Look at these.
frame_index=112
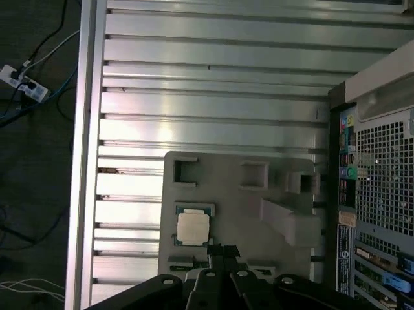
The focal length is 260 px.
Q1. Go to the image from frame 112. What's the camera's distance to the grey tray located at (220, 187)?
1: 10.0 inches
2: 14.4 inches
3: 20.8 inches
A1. 2

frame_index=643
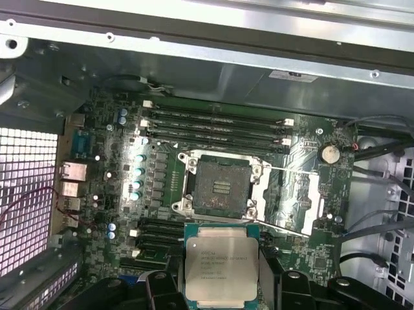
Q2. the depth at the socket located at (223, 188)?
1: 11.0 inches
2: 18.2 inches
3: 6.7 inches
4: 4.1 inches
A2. 1

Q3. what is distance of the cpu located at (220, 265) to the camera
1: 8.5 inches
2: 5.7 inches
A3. 2

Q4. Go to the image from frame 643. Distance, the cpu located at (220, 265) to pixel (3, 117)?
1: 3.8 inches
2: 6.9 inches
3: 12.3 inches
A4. 2

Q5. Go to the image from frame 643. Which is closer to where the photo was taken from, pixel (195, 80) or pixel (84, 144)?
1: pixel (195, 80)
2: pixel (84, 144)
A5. 1

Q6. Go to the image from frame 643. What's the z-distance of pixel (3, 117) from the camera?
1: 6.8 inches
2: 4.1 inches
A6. 1

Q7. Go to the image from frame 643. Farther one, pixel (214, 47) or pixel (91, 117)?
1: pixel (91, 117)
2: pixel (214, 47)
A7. 1

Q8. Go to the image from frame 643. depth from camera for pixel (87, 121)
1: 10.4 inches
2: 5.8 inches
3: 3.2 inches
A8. 1

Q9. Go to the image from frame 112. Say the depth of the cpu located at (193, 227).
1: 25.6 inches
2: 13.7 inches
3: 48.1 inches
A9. 2

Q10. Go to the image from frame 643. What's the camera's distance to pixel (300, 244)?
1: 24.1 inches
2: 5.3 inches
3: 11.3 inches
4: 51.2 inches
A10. 3

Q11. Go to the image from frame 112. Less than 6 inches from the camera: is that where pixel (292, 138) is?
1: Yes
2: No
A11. 2

